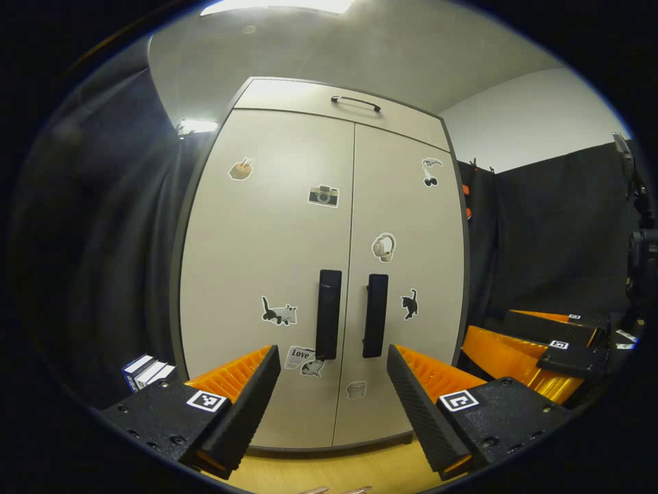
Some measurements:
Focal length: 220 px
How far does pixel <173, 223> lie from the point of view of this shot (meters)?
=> ~0.768 m
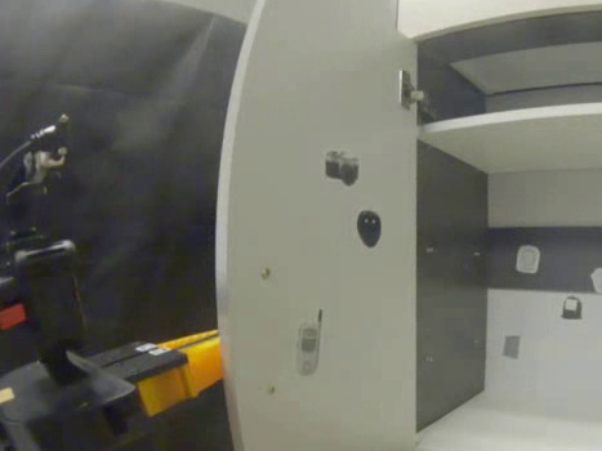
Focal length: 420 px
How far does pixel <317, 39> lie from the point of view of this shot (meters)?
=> ~0.396 m
